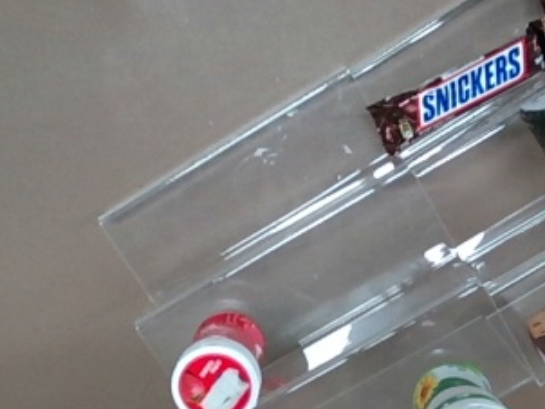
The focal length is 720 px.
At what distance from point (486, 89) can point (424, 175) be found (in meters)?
0.097

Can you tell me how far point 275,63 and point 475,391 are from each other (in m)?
0.301

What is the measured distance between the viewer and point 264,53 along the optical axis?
21.82 inches

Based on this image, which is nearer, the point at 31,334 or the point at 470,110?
the point at 470,110

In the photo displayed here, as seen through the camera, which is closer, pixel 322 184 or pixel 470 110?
pixel 470 110

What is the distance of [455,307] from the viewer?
46.5 centimetres

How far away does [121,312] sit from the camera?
586 millimetres

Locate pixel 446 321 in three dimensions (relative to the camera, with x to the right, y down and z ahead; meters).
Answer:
(0.115, 0.077, 0.461)

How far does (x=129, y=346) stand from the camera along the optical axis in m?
0.589

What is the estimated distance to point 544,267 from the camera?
54.7 centimetres

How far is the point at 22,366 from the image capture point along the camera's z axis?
1.962 feet

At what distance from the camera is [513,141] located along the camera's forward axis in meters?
0.549

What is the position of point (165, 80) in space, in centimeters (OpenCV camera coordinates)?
(-8.0, -9.2, 56.1)

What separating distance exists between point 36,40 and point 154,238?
0.547ft

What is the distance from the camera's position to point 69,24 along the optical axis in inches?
22.06

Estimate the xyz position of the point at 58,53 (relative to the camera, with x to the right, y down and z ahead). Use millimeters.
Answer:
(-156, -110, 563)

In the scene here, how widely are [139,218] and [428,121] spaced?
0.235 metres

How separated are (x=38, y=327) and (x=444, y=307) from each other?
328 mm

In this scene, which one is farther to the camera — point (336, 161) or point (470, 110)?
point (336, 161)

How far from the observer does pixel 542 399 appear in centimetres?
57.2

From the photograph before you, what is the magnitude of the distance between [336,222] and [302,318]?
8.3 centimetres
